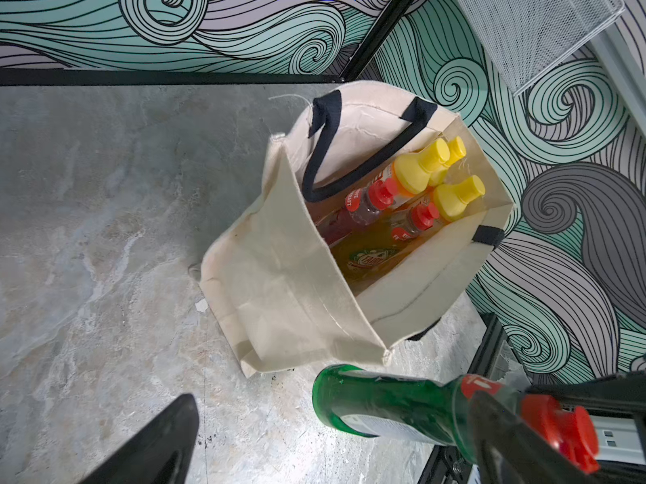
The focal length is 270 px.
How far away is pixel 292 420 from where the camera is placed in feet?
1.162

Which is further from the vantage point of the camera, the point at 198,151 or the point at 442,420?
the point at 198,151

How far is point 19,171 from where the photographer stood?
0.301 meters

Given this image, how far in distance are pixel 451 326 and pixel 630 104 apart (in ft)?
1.577

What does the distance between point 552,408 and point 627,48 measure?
0.581 metres

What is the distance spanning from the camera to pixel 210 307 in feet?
1.144

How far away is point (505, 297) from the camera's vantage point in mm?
695

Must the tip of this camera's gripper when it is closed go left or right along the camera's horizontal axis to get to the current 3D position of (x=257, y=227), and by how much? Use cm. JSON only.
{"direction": "left", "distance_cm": 5.7}

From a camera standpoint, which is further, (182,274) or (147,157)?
(147,157)

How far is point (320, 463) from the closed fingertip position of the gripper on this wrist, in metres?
0.341

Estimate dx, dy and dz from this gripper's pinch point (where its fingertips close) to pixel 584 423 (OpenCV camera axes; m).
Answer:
(0.136, 0.038, 0.043)

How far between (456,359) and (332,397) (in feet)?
1.480

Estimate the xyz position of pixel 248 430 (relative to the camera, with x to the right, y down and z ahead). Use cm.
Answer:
(-8.8, 21.1, 32.4)

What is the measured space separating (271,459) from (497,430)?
337mm

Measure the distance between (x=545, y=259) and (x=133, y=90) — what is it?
848mm

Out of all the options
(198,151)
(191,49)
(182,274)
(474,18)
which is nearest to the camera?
(182,274)

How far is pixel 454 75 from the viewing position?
23.88 inches

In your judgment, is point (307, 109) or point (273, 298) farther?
point (273, 298)

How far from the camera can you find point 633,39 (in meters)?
0.415

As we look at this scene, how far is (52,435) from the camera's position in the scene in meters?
0.245

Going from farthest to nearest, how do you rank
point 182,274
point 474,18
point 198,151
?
point 474,18 → point 198,151 → point 182,274

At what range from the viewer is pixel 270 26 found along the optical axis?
508 millimetres

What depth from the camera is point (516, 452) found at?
68 mm

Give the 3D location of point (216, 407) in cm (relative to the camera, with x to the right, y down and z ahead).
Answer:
(-12.3, 17.9, 31.6)

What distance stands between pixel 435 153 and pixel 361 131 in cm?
9.6

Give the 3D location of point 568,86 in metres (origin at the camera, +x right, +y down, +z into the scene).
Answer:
(0.458, -0.271, 0.494)

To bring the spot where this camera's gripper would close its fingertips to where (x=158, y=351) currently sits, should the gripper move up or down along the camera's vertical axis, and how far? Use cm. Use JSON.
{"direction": "down", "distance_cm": 6.2}
